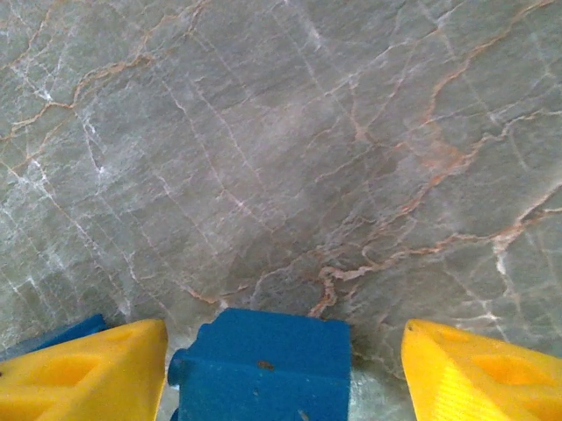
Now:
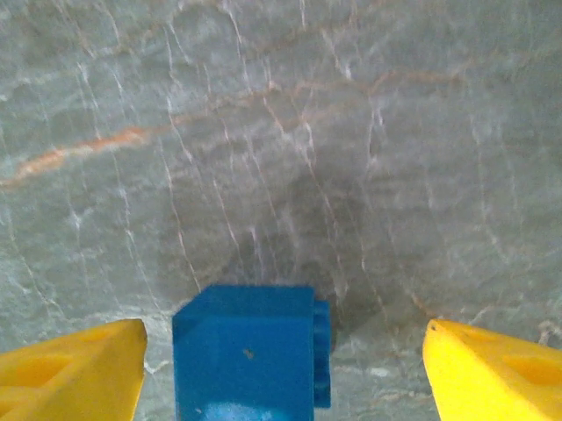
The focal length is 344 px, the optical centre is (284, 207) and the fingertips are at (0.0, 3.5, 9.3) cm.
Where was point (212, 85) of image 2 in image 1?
out of view
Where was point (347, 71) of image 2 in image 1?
[46, 94]
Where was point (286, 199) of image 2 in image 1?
[45, 238]
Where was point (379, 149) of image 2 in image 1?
[103, 158]
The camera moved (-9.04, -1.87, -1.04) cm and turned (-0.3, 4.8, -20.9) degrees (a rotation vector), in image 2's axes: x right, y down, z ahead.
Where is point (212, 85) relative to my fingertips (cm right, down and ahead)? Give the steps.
Same point in image 1: out of view, so can't triangulate
Depth ≈ 12.1 cm
Right of the camera = (x - centre x) × depth / focal length = (212 - 284) × 12.1 / 344 = -2.5 cm
Down from the camera = (y - centre y) × depth / focal length = (85 - 207) × 12.1 / 344 = -4.3 cm
Offset = (right, down, depth) - fingertips = (-2.5, -4.3, 12.1) - (0.0, 3.5, 9.3) = (-2.5, -7.8, 2.8) cm
Between the fingers? no
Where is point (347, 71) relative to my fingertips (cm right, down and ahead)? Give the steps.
Same point in image 1: (46, 94)
Lens distortion: small
Without the rotation = (46, 94) rotated by (0.3, -4.8, 20.9) degrees = (62, -2)
Parallax in x = 62 - 347 = -285 px
Pixels from centre = 62 - 284 = -222 px
Depth = (focal length × move right - pixels from centre × move ahead) / parallax = (344 × (-9.04) - (-222) × (-1.04)) / (-285) = (-3109.76 - 230.88) / (-285) = -3340.64 / (-285) = 11.7 cm
Right of the camera = (x - centre x) × depth / focal length = (347 - 284) × 11.7 / 344 = 2.1 cm
Down from the camera = (y - centre y) × depth / focal length = (71 - 207) × 11.7 / 344 = -4.6 cm
Offset = (right, down, depth) - fingertips = (2.1, -4.6, 11.7) - (0.0, 3.5, 9.3) = (2.1, -8.1, 2.4) cm
Between the fingers? no
